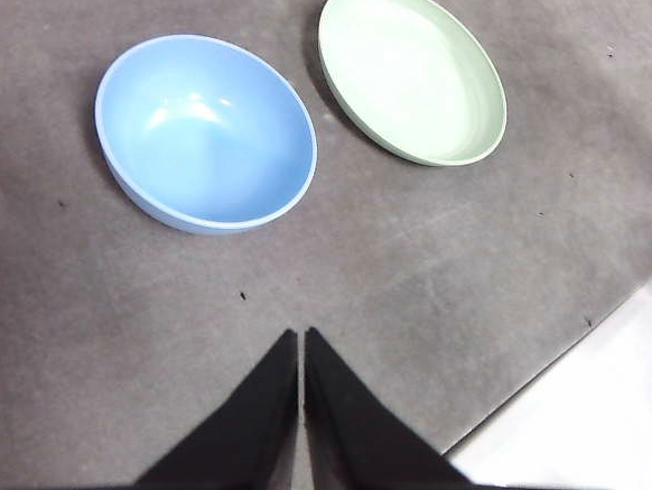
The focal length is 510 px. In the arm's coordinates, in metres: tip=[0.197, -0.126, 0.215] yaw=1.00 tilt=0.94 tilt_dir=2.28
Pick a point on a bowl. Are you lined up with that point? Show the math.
Bowl: at (204, 130)
Going straight down, the gripper lands at: (177, 446)
Offset right in the picture ≈ -0.008 m (measured in the arm's xy plane; from this camera angle, the point appears right of the landing spot)
Offset up in the picture ≈ 0.202 m
Picture right, in the arm's axes = (cos(yaw), sin(yaw)) = (cos(1.00), sin(1.00)) = (0.540, 0.841)
Picture up, in the arm's axes = (-sin(yaw), cos(yaw)) = (-0.841, 0.540)
Move = offset right × picture right + offset up × picture up = -0.008 × (0.540, 0.841) + 0.202 × (-0.841, 0.540) = (-0.174, 0.102) m
Target = tip + move = (0.197, -0.126) + (-0.174, 0.102) = (0.023, -0.024) m
Length of the move = √((-0.174)² + 0.102²) = 0.202 m
Lined up (within 0.02 m)? 0.202 ≥ 0.02, so no
